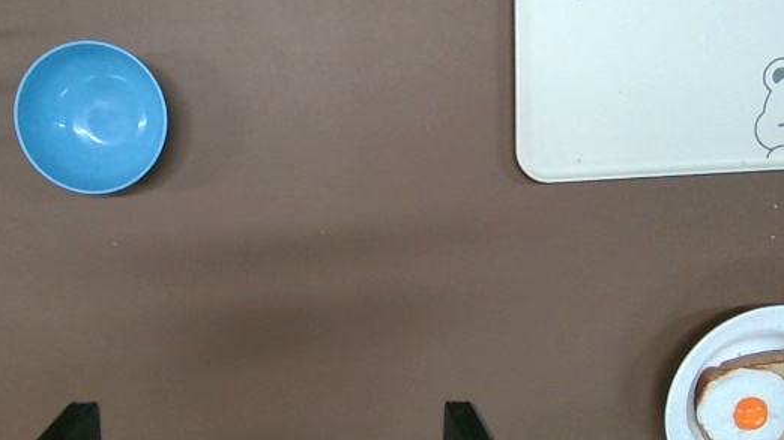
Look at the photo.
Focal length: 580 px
(1) What 3D move in camera directions (left/right, up/down, forward/back) takes the fried egg at column 742, row 409 to the position of the blue bowl at column 90, row 105?
Solution: left: 64.9 cm / up: 30.3 cm / back: 4.5 cm
(2) In the robot's view, is the blue bowl at column 90, row 105 wider than 30 cm? True or false?
Solution: false
